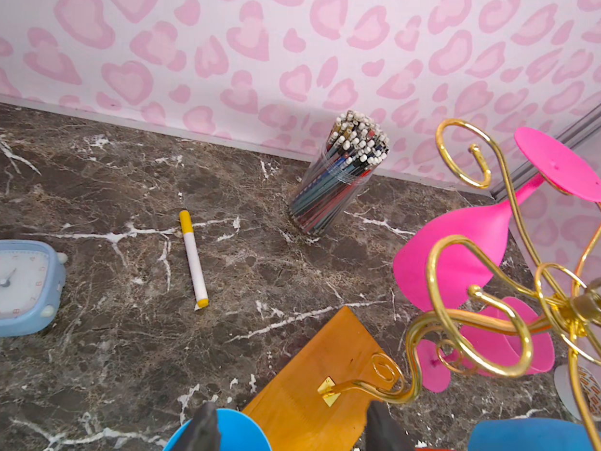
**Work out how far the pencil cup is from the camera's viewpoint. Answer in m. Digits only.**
0.448

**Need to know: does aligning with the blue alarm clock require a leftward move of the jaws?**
yep

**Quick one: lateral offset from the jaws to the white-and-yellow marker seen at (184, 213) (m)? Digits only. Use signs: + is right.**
-0.149

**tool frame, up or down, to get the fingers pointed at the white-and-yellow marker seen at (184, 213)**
down

